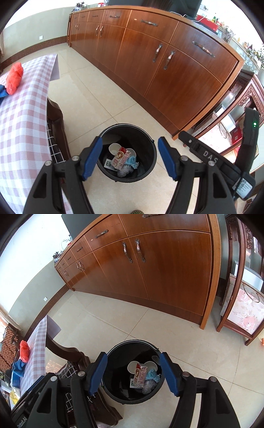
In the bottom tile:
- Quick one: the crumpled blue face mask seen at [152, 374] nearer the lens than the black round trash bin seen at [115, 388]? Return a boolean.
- false
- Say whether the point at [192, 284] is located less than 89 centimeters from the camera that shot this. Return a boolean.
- true
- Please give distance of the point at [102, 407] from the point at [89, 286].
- 1248 millimeters
